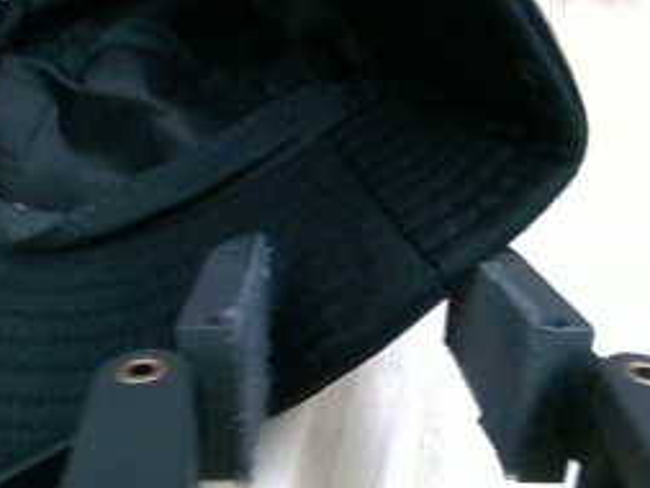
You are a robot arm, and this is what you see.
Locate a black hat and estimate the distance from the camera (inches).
(88,104), 7.4 inches
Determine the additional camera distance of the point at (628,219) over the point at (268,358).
roughly 3.1 inches
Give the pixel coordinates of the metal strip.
metal strip not visible
